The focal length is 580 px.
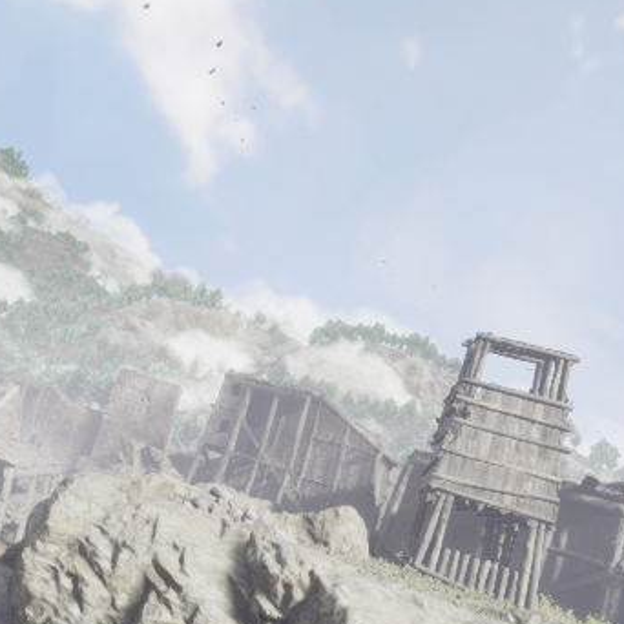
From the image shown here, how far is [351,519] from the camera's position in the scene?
17988 mm

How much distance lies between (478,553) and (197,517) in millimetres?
15547

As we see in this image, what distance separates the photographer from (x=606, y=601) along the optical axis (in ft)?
72.8

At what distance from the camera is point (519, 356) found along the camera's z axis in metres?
24.0

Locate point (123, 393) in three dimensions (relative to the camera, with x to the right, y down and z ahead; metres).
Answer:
(-17.60, 7.83, 51.59)

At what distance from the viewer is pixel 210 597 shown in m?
11.8

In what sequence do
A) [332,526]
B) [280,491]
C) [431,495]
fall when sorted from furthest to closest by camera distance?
1. [280,491]
2. [431,495]
3. [332,526]

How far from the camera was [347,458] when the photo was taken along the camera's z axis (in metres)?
39.5

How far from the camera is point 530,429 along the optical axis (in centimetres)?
2012

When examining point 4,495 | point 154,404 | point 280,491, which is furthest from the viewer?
point 154,404

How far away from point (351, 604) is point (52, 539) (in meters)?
7.19

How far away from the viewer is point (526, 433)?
2006cm

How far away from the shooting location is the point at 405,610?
465 inches

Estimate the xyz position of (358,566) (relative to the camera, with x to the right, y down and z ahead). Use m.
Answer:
(1.18, 6.75, 14.92)

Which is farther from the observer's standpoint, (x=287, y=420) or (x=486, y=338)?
(x=287, y=420)

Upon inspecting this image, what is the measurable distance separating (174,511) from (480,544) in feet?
53.0

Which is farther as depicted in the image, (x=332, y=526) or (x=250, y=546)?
(x=332, y=526)

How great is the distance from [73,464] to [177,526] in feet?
96.2

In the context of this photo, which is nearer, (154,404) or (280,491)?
(280,491)

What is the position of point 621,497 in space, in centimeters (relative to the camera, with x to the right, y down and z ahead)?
(1151, 733, 2384)

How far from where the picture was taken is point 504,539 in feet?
72.2

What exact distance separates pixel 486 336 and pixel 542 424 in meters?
3.37

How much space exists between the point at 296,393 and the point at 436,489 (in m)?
23.7
